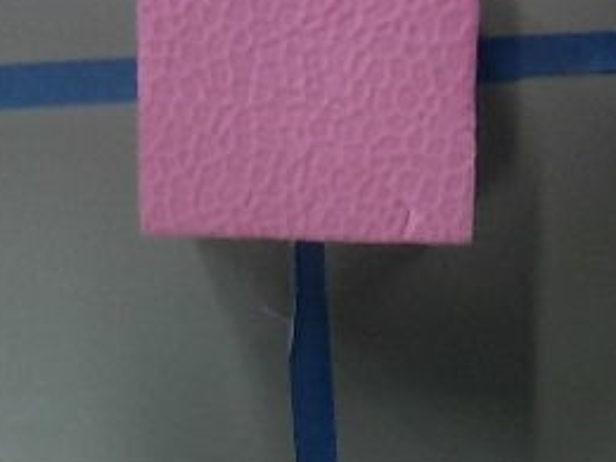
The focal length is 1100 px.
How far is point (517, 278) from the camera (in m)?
0.254
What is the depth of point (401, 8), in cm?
18.7
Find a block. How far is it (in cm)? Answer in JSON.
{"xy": [309, 8], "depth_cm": 18.7}
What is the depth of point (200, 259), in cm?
25.5
